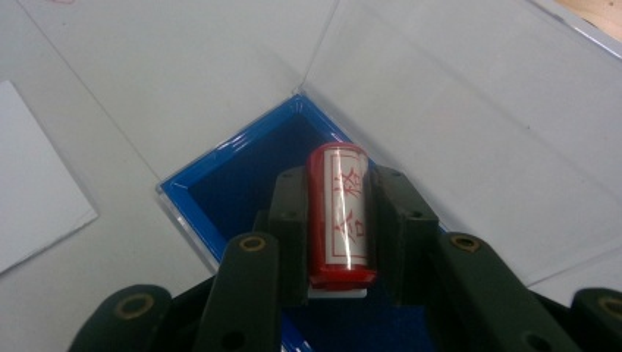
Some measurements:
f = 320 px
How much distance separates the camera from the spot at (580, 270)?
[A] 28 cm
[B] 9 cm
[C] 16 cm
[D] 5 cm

C

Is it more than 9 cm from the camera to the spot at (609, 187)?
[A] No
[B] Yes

B

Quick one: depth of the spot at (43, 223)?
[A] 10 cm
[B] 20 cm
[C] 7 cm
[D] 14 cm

D

